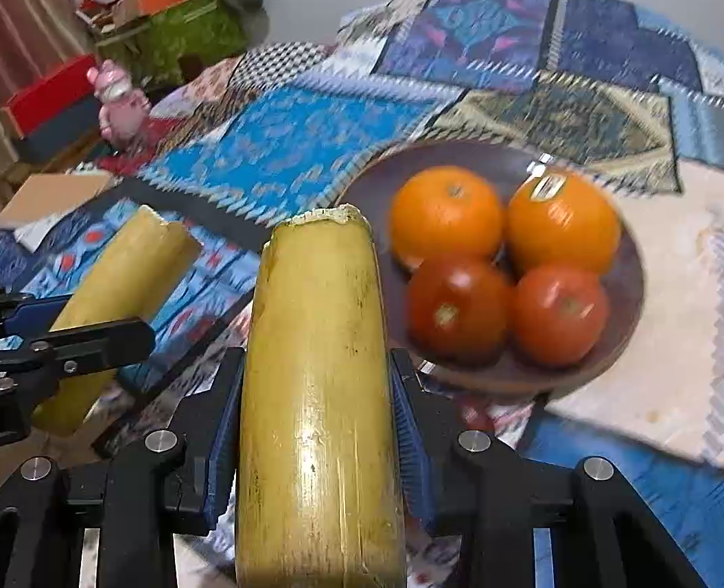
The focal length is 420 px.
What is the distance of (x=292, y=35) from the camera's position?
4.778 ft

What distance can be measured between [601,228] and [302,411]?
182 mm

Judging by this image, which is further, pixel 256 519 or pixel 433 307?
pixel 433 307

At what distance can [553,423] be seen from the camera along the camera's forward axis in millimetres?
182

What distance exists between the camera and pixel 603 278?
0.224 m

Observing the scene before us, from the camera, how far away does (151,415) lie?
18.9cm

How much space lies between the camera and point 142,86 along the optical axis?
1.320 metres

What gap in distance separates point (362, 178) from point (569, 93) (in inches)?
11.70

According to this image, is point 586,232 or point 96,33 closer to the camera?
point 586,232

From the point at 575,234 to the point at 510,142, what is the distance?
17.0 centimetres

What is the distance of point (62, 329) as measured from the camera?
13.9 cm

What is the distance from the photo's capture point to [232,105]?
2.842 feet

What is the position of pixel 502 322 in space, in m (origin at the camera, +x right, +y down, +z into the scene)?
(0.062, 0.013, 0.180)

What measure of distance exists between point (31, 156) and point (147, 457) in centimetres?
109.6

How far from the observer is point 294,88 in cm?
49.9

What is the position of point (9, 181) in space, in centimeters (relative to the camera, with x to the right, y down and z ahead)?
(-91.2, -27.9, 79.6)

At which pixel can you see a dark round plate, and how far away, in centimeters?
(626, 285), 21.4 centimeters

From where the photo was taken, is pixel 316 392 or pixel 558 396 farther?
pixel 558 396
